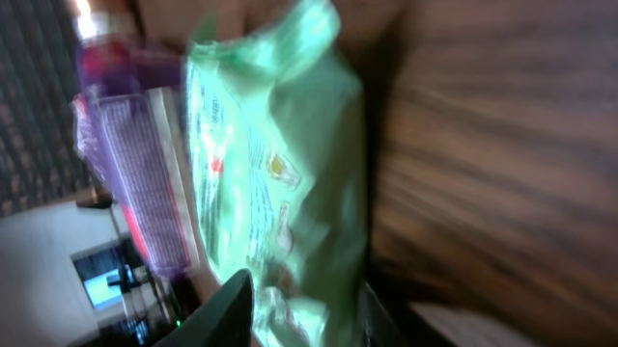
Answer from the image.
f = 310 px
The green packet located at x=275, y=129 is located 5.1 centimeters from the end effector's fingertips.
